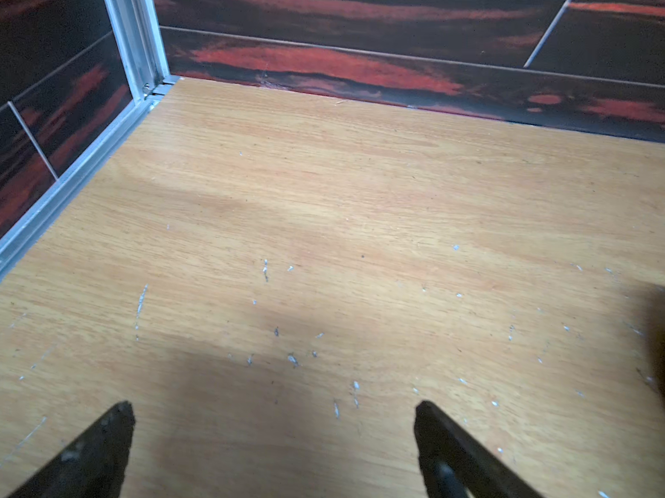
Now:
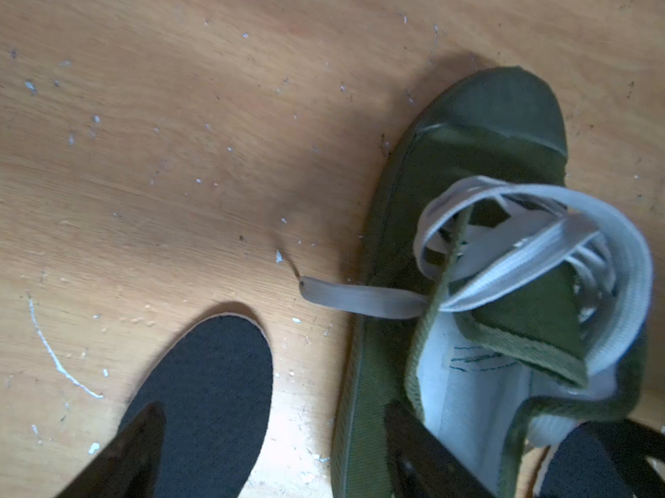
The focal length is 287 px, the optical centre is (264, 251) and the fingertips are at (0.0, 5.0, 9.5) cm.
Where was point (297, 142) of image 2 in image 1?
[557, 387]
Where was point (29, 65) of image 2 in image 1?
[290, 341]
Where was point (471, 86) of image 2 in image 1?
out of view
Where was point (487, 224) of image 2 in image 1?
out of view
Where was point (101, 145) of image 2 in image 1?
[366, 413]
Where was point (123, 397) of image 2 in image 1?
out of view
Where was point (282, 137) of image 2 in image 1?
[539, 384]
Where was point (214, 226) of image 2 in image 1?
out of view
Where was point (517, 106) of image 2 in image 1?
out of view
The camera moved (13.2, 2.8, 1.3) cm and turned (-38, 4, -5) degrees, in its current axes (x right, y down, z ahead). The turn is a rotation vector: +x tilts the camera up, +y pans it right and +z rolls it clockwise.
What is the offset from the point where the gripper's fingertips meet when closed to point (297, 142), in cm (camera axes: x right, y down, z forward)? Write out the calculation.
Same point in image 1: (557, 387)
Lens distortion: small
Corrected for the turn = (557, 387) rotated by (38, -4, 5) degrees = (492, 205)
Shift in x = 492 − 297 = 195 px
Pixels from centre = 492 − 264 = 228 px
Depth = (focal length × move right − pixels from centre × move ahead) / shift = (287 × 13.2 − 228 × 1.3) / 195 = (3788.4 − 296.4) / 195 = 3492 / 195 = 17.9 cm
Right of the camera ≈ 2.1 cm
Down from the camera ≈ -6.4 cm
From the fingertips = (right, down, depth) − fingertips = (2.1, -6.4, 17.9) − (0.0, 5.0, 9.5) = (2.1, -11.4, 8.4) cm
Between the fingers? no
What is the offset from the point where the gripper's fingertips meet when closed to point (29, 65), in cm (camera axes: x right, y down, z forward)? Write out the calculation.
Same point in image 1: (290, 341)
Lens distortion: small
Corrected for the turn = (290, 341) rotated by (38, -4, 5) degrees = (270, 144)
Shift in x = 270 − 29 = 241 px
Pixels from centre = 270 − 264 = 6 px
Depth = (focal length × move right − pixels from centre × move ahead) / shift = (287 × 13.2 − 6 × 1.3) / 241 = (3788.4 − 7.8) / 241 = 3780.6 / 241 = 15.7 cm
Right of the camera ≈ -12.9 cm
Down from the camera ≈ -9.6 cm
From the fingertips = (right, down, depth) − fingertips = (-12.9, -9.6, 15.7) − (0.0, 5.0, 9.5) = (-12.9, -14.6, 6.2) cm
Between the fingers? no
